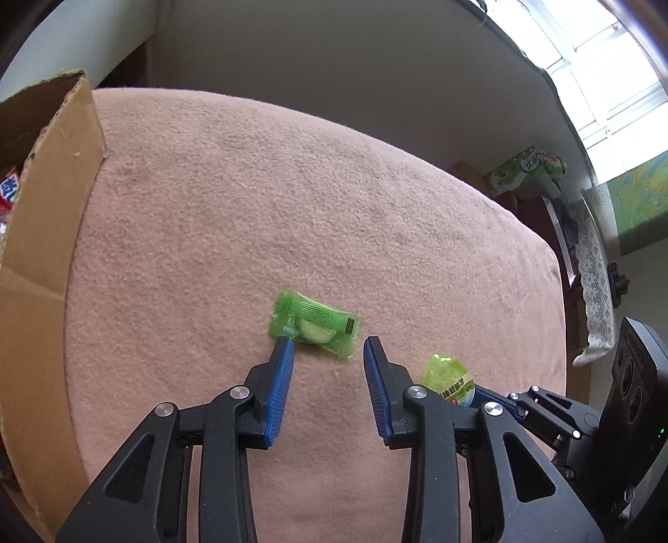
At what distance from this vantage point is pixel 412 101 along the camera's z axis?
0.53 meters

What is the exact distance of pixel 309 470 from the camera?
0.361 ft

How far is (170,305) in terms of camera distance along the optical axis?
4.17 inches

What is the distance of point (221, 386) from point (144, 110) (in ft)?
0.61

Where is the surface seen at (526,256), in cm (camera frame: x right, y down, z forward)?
(25.7, -2.8, 26.3)

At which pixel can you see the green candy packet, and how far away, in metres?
(314, 325), 0.127 metres

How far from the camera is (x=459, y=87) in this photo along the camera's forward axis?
1.467 feet

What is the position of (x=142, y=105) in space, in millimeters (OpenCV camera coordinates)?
(-134, -124, 115)

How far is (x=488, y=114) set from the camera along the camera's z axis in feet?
1.67

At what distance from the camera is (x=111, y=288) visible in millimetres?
93

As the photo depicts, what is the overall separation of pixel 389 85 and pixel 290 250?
0.60 meters

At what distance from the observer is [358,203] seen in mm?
166

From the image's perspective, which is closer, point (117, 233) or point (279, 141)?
point (117, 233)

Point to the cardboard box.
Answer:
(46,217)

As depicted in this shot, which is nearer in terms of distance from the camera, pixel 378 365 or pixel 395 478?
pixel 378 365

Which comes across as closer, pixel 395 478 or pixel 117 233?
pixel 117 233

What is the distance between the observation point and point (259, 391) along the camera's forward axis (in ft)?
0.27

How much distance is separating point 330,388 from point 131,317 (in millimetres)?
109

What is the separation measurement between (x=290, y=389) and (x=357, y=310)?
0.06 metres
